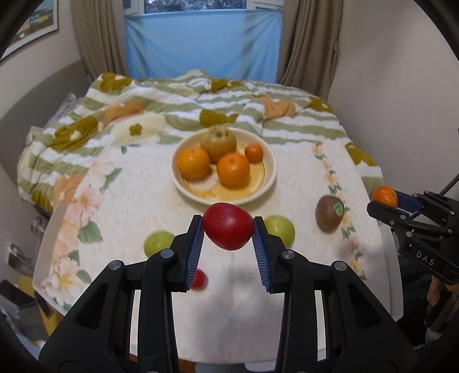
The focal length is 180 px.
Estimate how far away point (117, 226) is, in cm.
25.7
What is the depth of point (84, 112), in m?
0.759
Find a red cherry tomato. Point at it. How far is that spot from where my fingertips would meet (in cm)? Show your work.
Where the fingertips would meet: at (228, 221), depth ≈ 13.1 cm
Red cherry tomato: at (228, 225), depth ≈ 10.2 cm
Forward = object depth - fingertip depth = 10.2 - 13.1 = -2.9 cm
Right of the fingertips ≈ 0.0 cm
Down from the fingertips ≈ -0.5 cm
Distance = √(forward² + right² + down²) = √((-2.9)² + 0.0² + (-0.5)²) = 2.9 cm
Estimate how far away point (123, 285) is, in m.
0.054
